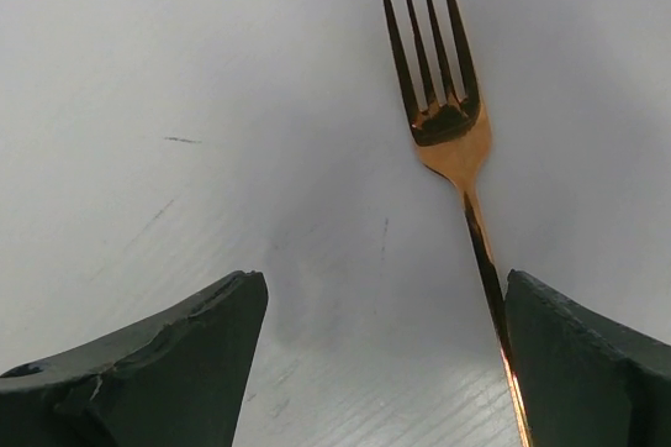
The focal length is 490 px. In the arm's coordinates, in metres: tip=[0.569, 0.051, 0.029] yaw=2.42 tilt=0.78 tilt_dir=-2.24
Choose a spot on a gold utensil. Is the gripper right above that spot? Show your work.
Gold utensil: pixel (452, 137)
Where the gripper would land: (382, 276)
Error right in the image ≈ 0.021 m
Error up in the image ≈ 0.044 m
Image right, in the arm's axes = (cos(yaw), sin(yaw)) = (cos(2.42), sin(2.42)) = (-0.751, 0.661)
Image up, in the arm's axes = (-sin(yaw), cos(yaw)) = (-0.661, -0.751)
Move = error right × image right + error up × image up = 0.021 × (-0.751, 0.661) + 0.044 × (-0.661, -0.751) = (-0.045, -0.019) m
New position = tip + move = (0.569, 0.051) + (-0.045, -0.019) = (0.524, 0.032) m
Length of the move = √((-0.045)² + (-0.019)²) = 0.049 m
Lined up (within 0.02 m)? 0.049 ≥ 0.02, so no
